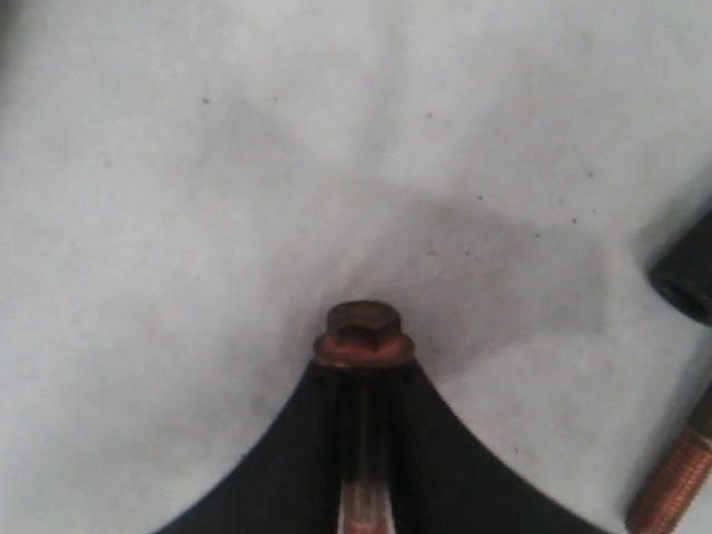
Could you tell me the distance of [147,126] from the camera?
105mm

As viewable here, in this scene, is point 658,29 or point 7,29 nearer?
point 7,29

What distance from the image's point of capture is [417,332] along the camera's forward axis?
12.0 centimetres

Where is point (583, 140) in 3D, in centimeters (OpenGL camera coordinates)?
(4.9, 2.2, -12.0)

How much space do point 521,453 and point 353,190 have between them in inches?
2.85

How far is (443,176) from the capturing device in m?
0.12

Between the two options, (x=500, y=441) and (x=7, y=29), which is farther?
(x=500, y=441)

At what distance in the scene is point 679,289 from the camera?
12.0cm

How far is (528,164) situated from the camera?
4.69 inches

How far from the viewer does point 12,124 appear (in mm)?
101

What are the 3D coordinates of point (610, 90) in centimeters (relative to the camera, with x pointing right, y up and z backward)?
(5.5, 3.3, -12.0)

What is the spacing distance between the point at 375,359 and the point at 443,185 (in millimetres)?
40

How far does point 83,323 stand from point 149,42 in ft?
0.18

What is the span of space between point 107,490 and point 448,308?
0.08 m

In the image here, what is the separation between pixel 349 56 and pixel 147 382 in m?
0.08

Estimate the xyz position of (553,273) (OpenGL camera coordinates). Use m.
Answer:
(0.044, -0.007, -0.123)

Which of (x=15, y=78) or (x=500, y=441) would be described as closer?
(x=15, y=78)

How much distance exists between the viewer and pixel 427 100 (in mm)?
113

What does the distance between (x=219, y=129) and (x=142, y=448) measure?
6.7 cm

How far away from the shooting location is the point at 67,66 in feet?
0.33

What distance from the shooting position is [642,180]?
124 mm
